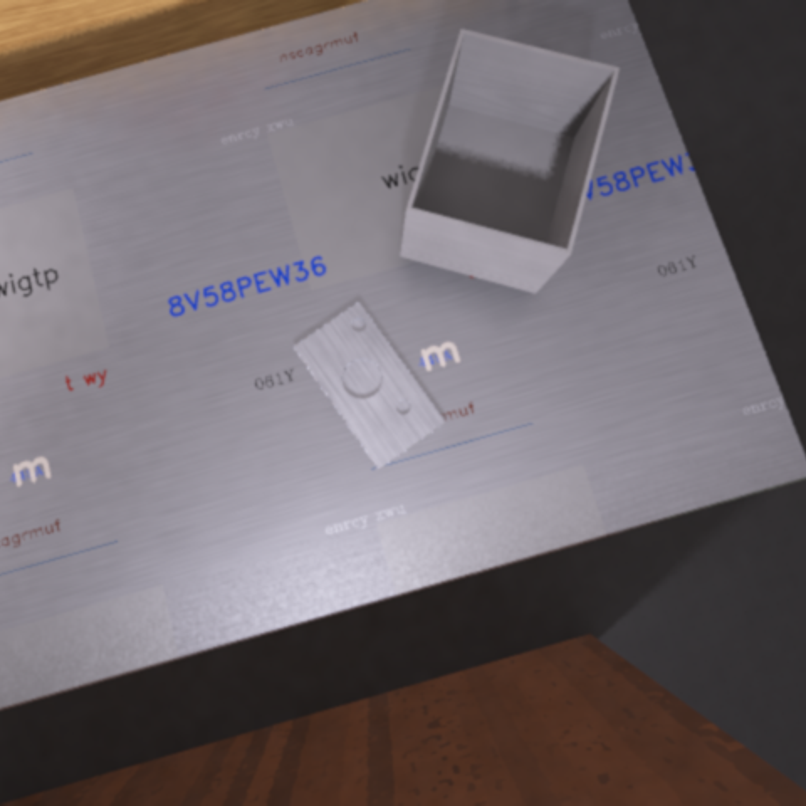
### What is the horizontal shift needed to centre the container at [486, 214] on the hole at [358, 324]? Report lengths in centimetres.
16.0cm

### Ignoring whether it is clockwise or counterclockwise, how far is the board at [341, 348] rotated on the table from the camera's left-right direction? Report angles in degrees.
55°

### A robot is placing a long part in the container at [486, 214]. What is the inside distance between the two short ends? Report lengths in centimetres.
14.0cm

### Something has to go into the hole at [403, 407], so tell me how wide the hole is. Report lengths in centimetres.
1.2cm

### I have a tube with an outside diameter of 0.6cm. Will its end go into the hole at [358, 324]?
yes

